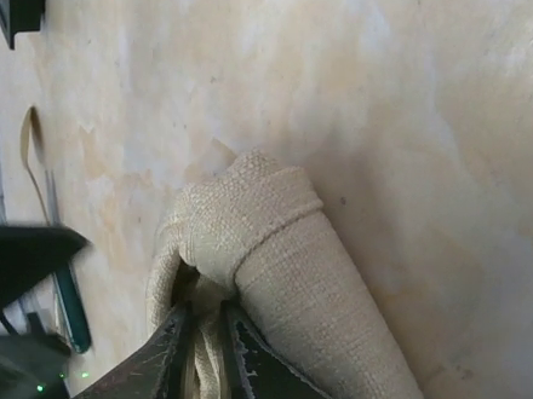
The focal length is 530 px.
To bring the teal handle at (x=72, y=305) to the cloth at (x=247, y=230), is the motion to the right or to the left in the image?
right
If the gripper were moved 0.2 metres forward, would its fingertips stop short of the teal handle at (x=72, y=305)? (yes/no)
no
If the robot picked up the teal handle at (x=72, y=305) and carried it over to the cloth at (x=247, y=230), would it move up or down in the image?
up
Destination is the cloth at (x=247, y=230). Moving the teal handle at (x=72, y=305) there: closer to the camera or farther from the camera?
closer
